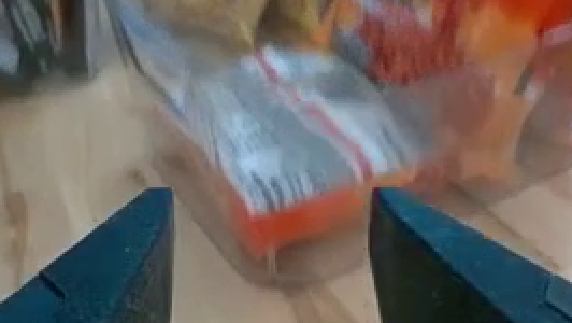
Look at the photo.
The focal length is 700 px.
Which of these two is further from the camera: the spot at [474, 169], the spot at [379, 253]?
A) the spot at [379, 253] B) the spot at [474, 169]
B) the spot at [474, 169]

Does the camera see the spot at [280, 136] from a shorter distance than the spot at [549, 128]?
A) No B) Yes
B) Yes

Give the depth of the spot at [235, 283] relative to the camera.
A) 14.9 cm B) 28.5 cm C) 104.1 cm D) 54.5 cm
B) 28.5 cm

